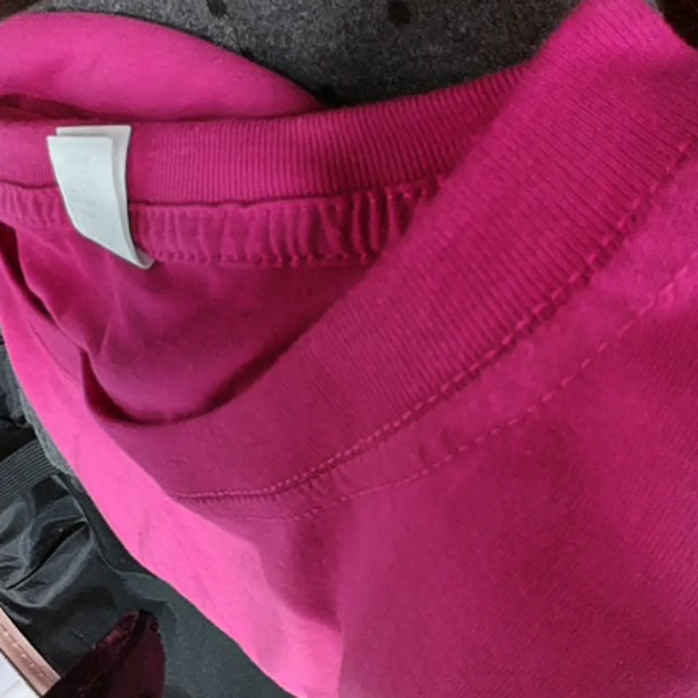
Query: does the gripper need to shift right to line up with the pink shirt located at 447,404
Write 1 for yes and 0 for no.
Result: 1
